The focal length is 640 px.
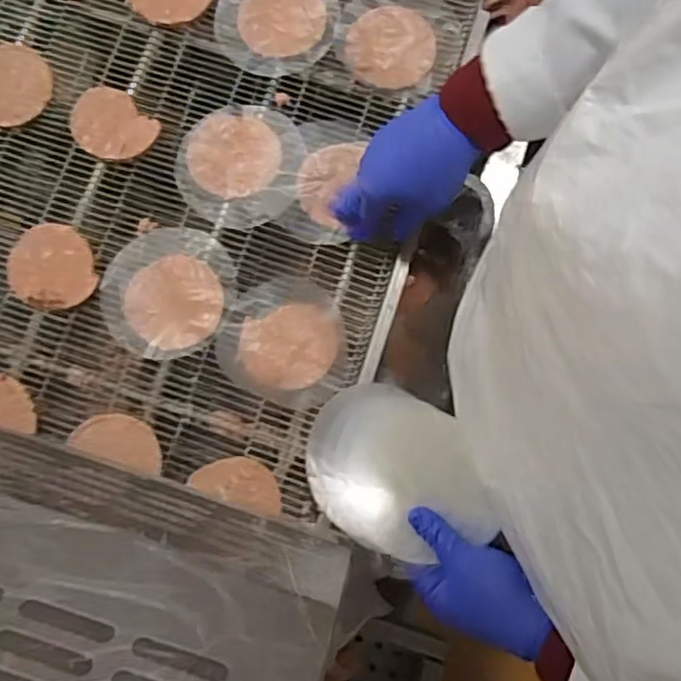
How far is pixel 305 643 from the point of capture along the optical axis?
0.353 meters

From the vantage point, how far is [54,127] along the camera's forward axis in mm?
619

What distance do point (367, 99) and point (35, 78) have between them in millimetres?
328

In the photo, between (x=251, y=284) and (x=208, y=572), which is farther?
(x=251, y=284)

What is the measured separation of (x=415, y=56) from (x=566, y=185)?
18.13 inches

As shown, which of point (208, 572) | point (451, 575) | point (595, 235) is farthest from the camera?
point (451, 575)

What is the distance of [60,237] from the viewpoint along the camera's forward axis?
605 millimetres

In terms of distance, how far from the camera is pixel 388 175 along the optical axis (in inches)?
18.46

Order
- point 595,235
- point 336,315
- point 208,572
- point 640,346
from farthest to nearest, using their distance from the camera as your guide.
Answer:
point 336,315 → point 208,572 → point 595,235 → point 640,346

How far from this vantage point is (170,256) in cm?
59.9

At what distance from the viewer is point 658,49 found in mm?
167

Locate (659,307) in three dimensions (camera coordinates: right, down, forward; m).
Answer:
(0.073, -0.009, 0.141)

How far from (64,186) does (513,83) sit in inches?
17.09

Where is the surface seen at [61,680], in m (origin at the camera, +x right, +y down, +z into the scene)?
(-0.125, 0.151, 0.316)

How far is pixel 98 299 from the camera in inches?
23.65

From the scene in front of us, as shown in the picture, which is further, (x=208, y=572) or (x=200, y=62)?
(x=200, y=62)

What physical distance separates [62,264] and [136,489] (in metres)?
0.243

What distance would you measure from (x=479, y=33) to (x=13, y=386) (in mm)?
546

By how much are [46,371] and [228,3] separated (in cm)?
39.6

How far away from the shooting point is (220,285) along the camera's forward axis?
1.940 ft

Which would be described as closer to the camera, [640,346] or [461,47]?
[640,346]

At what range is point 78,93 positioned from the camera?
622 millimetres

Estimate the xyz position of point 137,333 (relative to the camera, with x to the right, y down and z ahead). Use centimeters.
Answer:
(-18.0, -1.2, 58.7)
